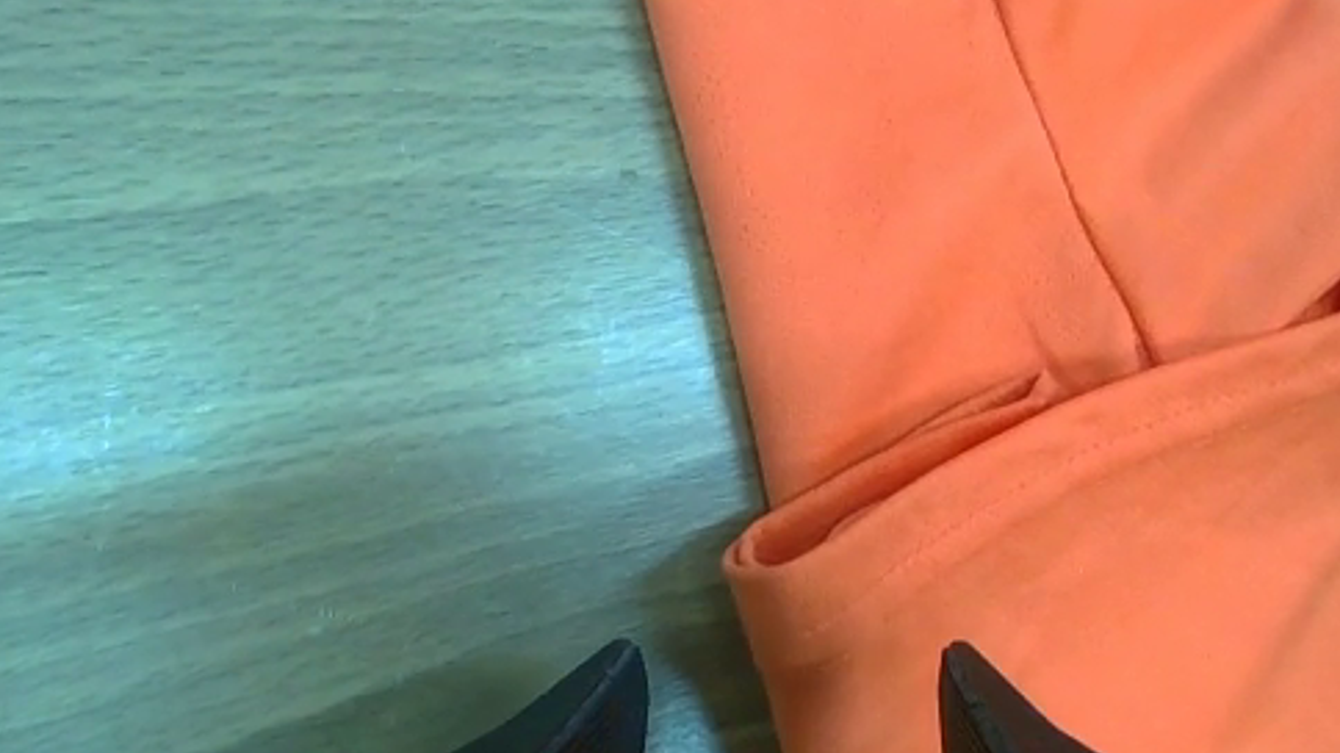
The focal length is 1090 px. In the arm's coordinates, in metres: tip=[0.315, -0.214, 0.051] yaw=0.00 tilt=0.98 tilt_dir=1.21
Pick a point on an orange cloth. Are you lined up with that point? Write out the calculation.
Orange cloth: at (1166, 200)
Where the gripper would land if lowered straight down: (694, 645)
Error right in the image ~ 0.088 m
Error up in the image ~ 0.081 m
Image right, in the arm's axes = (cos(yaw), sin(yaw)) = (cos(0.00), sin(0.00)) = (1.000, 0.000)
Image up, in the arm's axes = (-sin(yaw), cos(yaw)) = (0.000, 1.000)
Move = error right * image right + error up * image up = 0.088 * (1.000, 0.000) + 0.081 * (0.000, 1.000) = (0.088, 0.081) m
Target = tip + move = (0.315, -0.214) + (0.088, 0.081) = (0.403, -0.133) m
Length of the move = sqrt(0.088**2 + 0.081**2) = 0.120 m
Lined up (within 0.02 m)? 0.120 >= 0.02, so no
